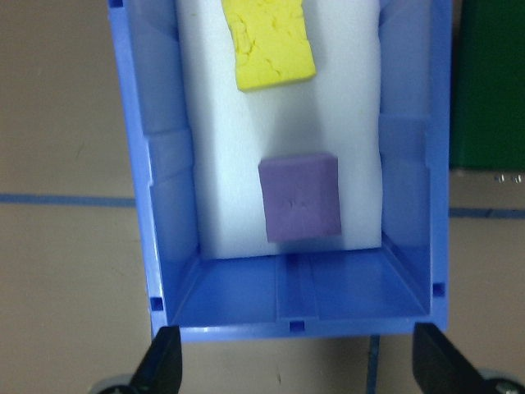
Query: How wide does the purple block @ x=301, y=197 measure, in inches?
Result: 2.3 in
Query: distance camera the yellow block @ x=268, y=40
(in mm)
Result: 273 mm
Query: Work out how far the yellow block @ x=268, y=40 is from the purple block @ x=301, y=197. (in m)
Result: 0.117 m
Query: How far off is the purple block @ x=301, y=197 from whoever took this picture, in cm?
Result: 29.3 cm
